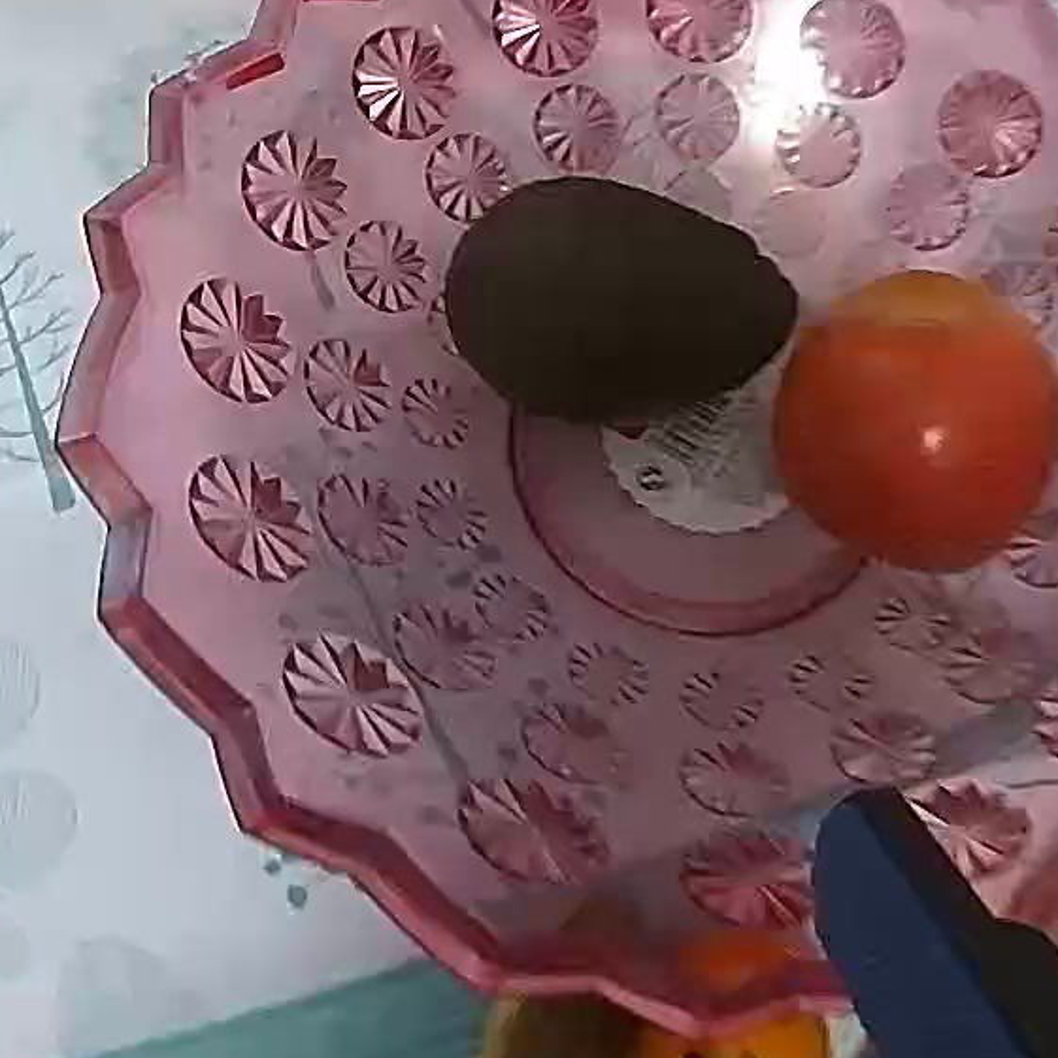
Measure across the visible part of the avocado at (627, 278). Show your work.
Physical size: about 5.4 cm
Endpoints: (580, 419), (655, 195)
Size in the image = sqrt((655 - 580)^2 + (419 - 195)^2) = 236 px
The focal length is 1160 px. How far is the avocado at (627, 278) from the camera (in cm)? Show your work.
Distance from the camera = focal length * physical size / size in the image = 1160 * 5.4 / 236 = 26.5 cm
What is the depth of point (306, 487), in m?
0.250
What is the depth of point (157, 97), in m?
0.249
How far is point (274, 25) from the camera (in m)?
0.262
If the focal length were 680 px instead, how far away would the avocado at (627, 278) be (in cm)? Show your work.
Distance from the camera = focal length * physical size / size in the image = 680 * 5.4 / 236 = 15.6 cm
